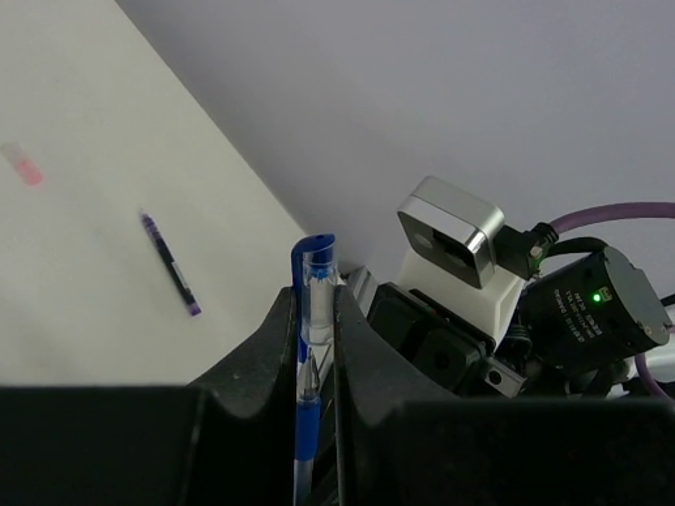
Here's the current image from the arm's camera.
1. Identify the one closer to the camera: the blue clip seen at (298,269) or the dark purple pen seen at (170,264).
the blue clip
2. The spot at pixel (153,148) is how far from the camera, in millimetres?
571 millimetres
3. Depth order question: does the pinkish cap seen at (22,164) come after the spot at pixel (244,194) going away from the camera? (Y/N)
N
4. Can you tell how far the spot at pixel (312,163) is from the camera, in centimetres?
75.3 centimetres
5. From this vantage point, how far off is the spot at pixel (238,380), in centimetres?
8.3 centimetres
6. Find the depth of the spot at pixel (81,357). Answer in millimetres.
402 millimetres
